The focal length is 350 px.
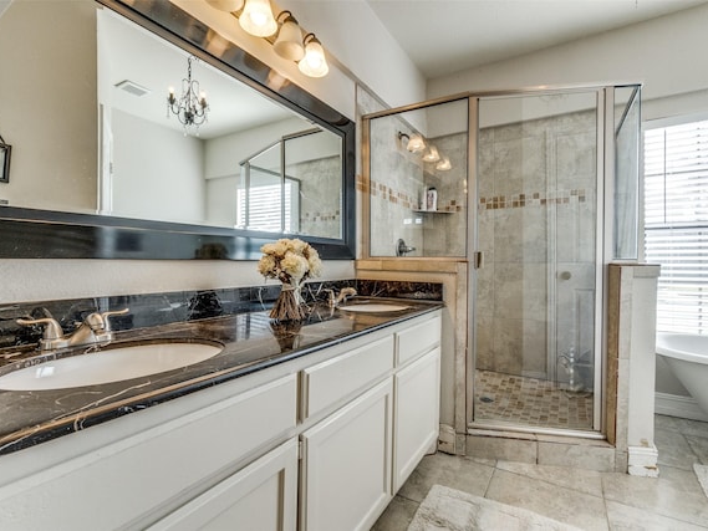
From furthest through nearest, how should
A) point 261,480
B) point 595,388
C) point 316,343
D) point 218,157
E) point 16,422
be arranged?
point 595,388, point 218,157, point 316,343, point 261,480, point 16,422

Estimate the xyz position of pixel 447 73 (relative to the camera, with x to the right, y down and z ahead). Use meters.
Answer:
(0.85, -1.74, 3.17)

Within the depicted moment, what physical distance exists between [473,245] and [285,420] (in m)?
1.49

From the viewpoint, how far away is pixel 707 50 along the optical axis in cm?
217

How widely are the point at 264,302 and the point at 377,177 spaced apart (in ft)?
4.21

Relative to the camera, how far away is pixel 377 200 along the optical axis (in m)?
2.44

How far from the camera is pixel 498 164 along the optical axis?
2.53 metres

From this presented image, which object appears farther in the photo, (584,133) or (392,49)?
(392,49)

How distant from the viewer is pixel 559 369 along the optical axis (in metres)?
2.41

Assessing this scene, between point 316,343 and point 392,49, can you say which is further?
point 392,49

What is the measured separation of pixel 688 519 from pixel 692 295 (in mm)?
1561

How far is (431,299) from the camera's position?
1.98 metres

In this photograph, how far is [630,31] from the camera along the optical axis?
94.8 inches

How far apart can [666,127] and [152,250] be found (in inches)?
126

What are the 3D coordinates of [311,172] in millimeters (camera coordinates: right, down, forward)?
(-225, -506, 1926)

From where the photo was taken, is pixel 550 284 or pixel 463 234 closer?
pixel 463 234

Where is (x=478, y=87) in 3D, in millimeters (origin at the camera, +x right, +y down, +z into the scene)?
(1097, -1563, 3056)

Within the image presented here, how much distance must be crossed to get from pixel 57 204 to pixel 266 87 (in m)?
0.97

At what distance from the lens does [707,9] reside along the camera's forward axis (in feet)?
7.09

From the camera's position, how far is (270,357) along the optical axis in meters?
0.81

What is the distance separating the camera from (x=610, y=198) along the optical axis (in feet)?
6.14

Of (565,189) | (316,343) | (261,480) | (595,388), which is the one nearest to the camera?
(261,480)

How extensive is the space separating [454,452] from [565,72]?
2844mm
